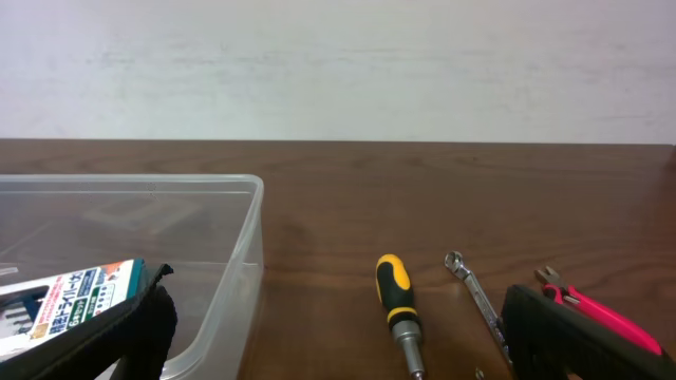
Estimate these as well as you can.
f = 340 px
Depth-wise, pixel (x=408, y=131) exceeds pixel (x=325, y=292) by 287 mm.
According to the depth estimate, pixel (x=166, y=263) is 344 mm from the camera.
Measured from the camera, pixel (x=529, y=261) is 350 mm away.
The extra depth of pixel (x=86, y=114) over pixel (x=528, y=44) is 101 mm.
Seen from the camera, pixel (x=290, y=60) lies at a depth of 552 mm.
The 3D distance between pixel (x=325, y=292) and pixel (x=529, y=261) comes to 212 mm.
